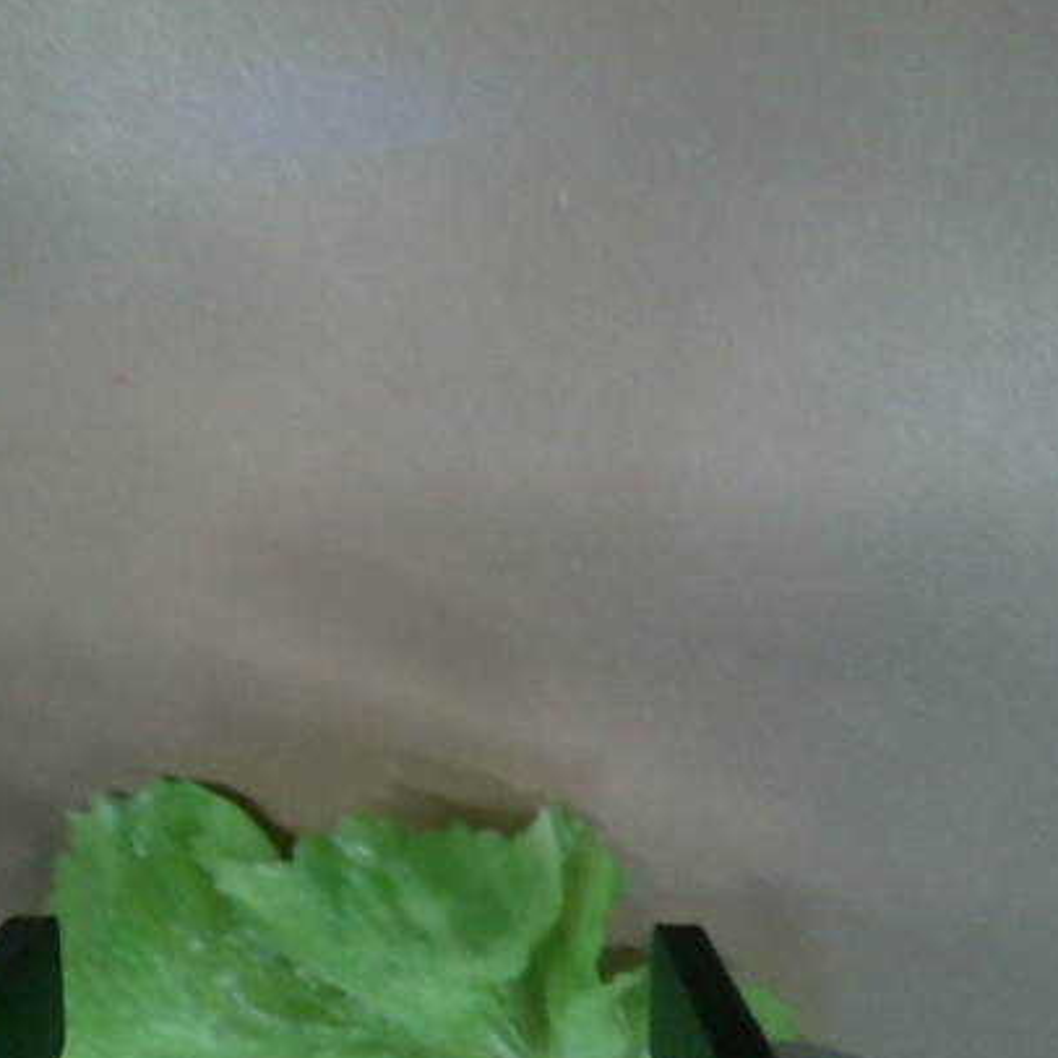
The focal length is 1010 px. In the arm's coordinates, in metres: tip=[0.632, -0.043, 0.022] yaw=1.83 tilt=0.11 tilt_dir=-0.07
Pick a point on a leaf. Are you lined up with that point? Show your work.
Leaf: pixel (373, 1033)
Where the gripper would land: (365, 947)
Gap right in the picture ≈ -0.001 m
Gap up in the picture ≈ -0.028 m
Picture right, in the arm's axes = (cos(yaw), sin(yaw)) = (cos(1.83), sin(1.83)) = (-0.256, 0.967)
Picture up, in the arm's axes = (-sin(yaw), cos(yaw)) = (-0.967, -0.256)
Move = gap right · picture right + gap up · picture up = -0.001 · (-0.256, 0.967) + (-0.028) · (-0.967, -0.256) = (0.027, 0.006) m
New position = tip + move = (0.632, -0.043) + (0.027, 0.006) = (0.659, -0.037) m
Length of the move = √(0.027² + 0.006²) = 0.028 m
Lined up (within 0.02 m)? 0.028 ≥ 0.02, so no
